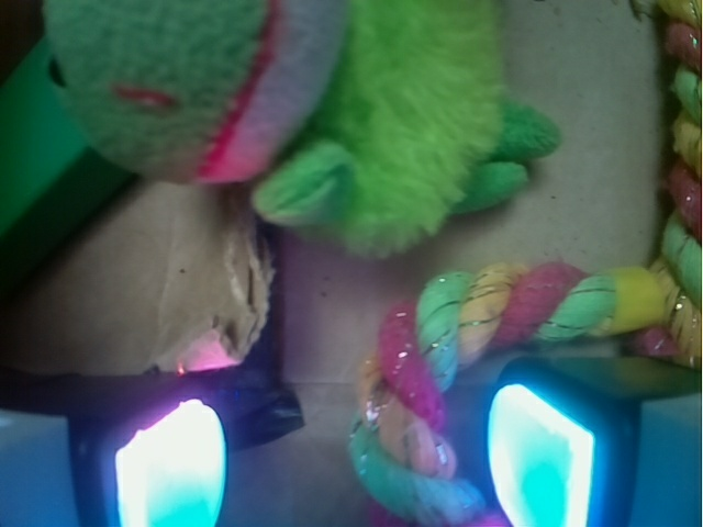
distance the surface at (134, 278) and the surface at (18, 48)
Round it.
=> Around 0.08 m
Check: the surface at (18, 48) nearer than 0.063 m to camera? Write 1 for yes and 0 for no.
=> 0
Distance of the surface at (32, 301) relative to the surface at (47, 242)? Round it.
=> Around 0.02 m
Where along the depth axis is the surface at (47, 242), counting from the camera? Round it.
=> Around 0.10 m
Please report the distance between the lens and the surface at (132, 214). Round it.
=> Around 0.10 m
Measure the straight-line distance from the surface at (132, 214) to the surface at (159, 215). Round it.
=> Around 0.01 m
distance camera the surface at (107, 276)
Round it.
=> Around 0.10 m
